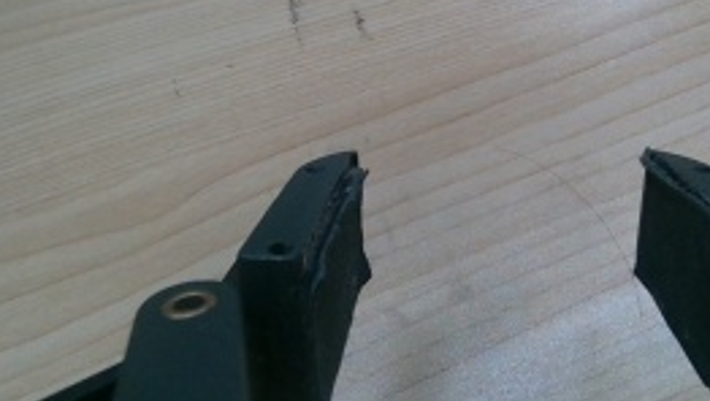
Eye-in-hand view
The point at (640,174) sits 14.6 cm from the camera.
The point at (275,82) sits 19.2 cm from the camera.
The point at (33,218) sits 18.5 cm from the camera.
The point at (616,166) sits 15.0 cm from the camera.
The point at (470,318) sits 14.0 cm from the camera.
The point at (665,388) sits 12.1 cm from the camera.
